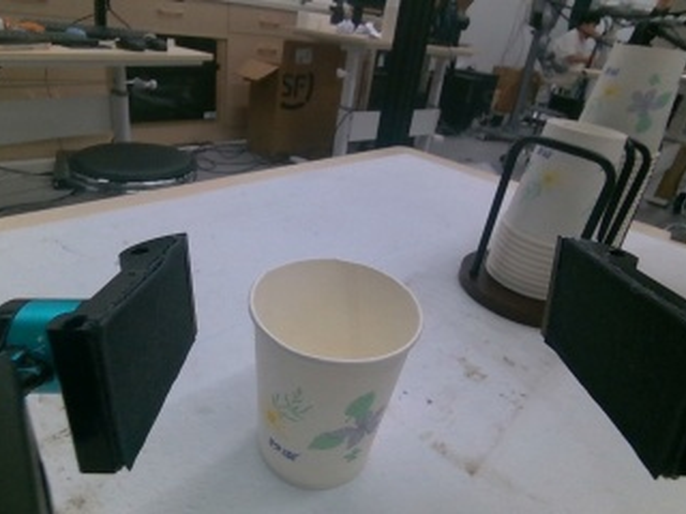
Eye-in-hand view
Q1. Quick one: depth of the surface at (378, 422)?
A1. Around 0.20 m

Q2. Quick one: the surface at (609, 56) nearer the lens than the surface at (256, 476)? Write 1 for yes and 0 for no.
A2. 0

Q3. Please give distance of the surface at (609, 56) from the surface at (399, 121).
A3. Around 1.20 m

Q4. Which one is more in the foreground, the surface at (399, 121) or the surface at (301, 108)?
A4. The surface at (399, 121)

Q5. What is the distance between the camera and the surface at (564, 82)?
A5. Around 3.93 m

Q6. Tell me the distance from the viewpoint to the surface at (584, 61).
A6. Around 3.92 m

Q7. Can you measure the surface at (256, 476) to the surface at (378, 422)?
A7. Around 0.06 m

